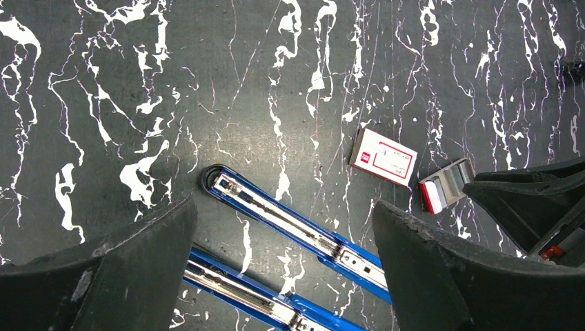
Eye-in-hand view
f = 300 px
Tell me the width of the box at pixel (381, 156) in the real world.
40 mm
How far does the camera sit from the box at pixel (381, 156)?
305 mm
